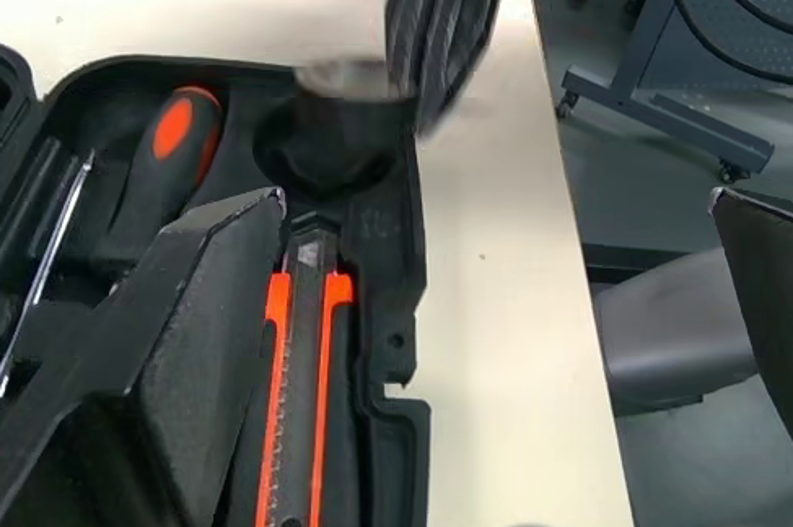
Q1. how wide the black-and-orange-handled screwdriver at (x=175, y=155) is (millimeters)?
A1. roughly 23 millimeters

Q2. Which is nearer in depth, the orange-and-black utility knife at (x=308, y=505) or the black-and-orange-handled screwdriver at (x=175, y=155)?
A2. the orange-and-black utility knife

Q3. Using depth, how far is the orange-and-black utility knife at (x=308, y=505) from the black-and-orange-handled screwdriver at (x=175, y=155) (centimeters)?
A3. roughly 12.9 centimeters

